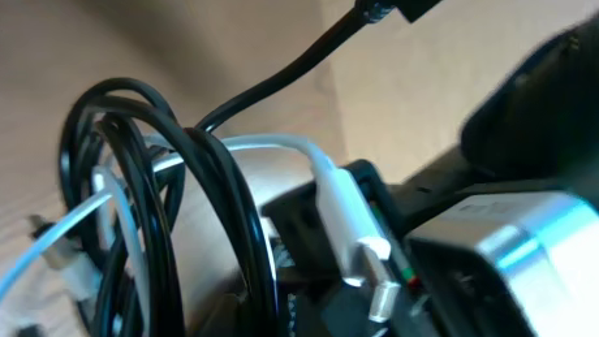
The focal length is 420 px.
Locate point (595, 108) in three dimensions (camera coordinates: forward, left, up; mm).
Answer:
(143, -95, 19)

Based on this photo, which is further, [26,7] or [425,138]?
[425,138]

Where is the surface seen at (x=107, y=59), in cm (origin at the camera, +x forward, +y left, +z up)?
(40.0, 18.8, 10.7)

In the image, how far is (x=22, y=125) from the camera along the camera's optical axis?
0.326 meters

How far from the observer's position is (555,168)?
0.155 meters

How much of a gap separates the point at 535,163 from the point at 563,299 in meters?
0.088

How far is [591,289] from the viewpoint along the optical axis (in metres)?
0.084

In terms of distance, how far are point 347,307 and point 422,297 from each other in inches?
1.00

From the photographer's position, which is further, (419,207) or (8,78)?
(8,78)

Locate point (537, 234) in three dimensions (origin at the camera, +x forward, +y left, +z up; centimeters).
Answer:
(8.8, -4.8, -1.3)

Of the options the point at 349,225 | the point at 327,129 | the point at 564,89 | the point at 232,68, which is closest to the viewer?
the point at 349,225

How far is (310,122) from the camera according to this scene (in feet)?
2.652

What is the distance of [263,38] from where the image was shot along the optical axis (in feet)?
2.170

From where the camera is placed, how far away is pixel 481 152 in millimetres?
177

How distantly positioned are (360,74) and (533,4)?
1.047 ft

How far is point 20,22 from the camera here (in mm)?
325

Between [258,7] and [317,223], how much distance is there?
0.570m

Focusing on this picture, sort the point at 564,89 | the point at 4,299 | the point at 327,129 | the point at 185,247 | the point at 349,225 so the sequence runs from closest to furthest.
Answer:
the point at 349,225 → the point at 564,89 → the point at 4,299 → the point at 185,247 → the point at 327,129

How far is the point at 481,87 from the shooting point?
0.811 meters

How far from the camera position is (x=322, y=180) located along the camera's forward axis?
137 millimetres

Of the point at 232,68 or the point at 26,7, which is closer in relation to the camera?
the point at 26,7

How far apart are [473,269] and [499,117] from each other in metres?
0.096

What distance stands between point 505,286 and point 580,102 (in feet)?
0.299
